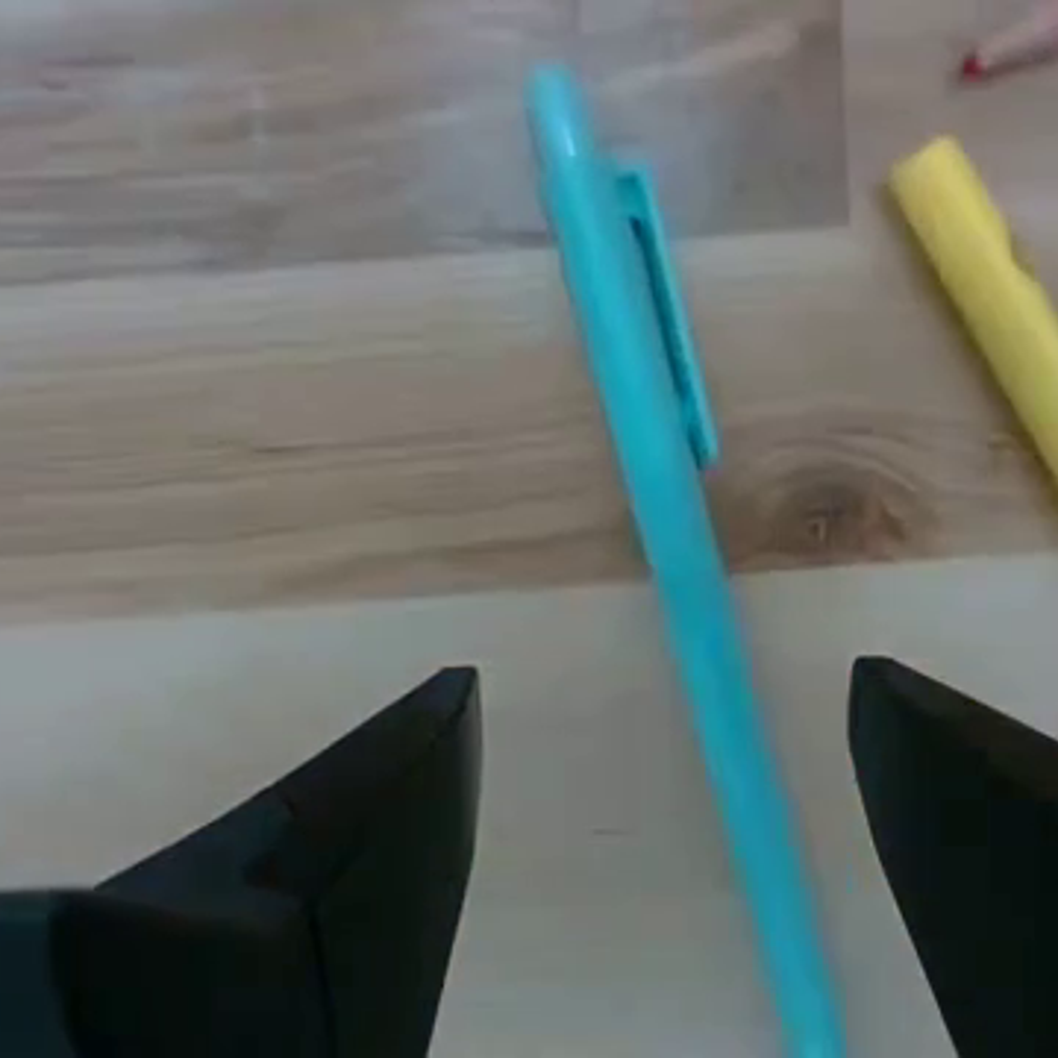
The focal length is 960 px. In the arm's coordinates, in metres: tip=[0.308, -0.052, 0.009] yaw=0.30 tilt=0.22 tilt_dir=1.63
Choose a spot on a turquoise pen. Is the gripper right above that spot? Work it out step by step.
Turquoise pen: at (671, 559)
Where the gripper would land: (643, 664)
Error right in the picture ~ 0.003 m
Error up in the picture ~ 0.015 m
Picture right, in the arm's axes = (cos(yaw), sin(yaw)) = (cos(0.30), sin(0.30)) = (0.955, 0.296)
Picture up, in the arm's axes = (-sin(yaw), cos(yaw)) = (-0.296, 0.955)
Move = error right * picture right + error up * picture up = 0.003 * (0.955, 0.296) + 0.015 * (-0.296, 0.955) = (-0.002, 0.015) m
Target = tip + move = (0.308, -0.052) + (-0.002, 0.015) = (0.306, -0.037) m
Length of the move = sqrt((-0.002)**2 + 0.015**2) = 0.015 m
Lined up (within 0.02 m)? 0.015 < 0.02, so yes
